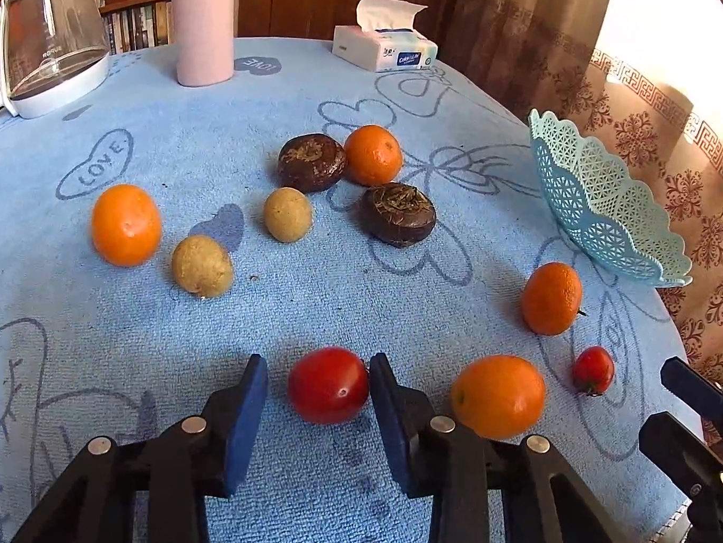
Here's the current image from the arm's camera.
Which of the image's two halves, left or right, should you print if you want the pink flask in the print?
Left

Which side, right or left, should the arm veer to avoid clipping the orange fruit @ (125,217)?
Right

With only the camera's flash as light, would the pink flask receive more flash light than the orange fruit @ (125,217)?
No

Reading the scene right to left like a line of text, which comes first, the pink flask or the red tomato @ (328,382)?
The red tomato

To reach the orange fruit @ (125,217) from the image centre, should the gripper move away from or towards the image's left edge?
Towards

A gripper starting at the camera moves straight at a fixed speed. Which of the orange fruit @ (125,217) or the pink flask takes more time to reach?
The pink flask

